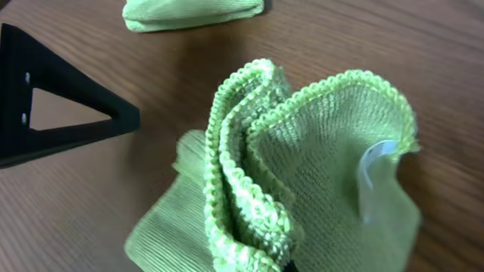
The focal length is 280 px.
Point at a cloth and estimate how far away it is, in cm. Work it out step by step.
Position in the image: (151, 15)
Endpoints: (123, 16), (253, 16)
Span in pixels = 253 - 123 = 130 px
Real span ≈ 13.6 cm
Distance from the camera = focal length · real span / span in pixels = 280 · 13.6 / 130 = 29.3 cm
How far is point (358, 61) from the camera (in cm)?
23.5
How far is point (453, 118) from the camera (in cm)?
19.9
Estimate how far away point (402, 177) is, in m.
0.190
